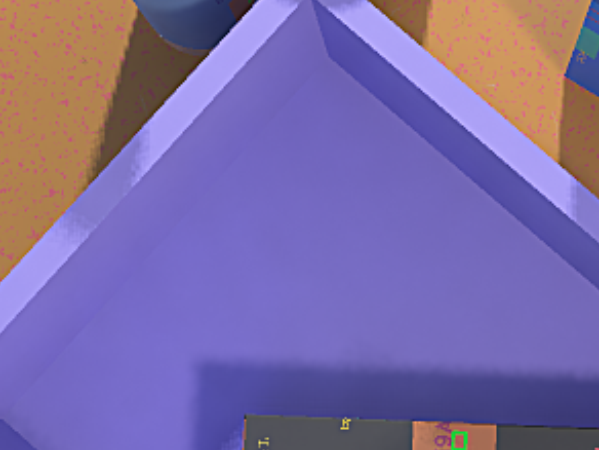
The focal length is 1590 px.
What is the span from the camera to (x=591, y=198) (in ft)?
2.127

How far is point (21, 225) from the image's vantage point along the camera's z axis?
790mm

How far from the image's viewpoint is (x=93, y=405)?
0.774m

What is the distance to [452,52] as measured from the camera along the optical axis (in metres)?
0.783

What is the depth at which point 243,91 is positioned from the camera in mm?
698

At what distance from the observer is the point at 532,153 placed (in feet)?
2.141

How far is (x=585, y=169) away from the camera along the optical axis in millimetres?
770

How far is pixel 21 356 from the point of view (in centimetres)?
72.0

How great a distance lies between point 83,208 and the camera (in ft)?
2.185
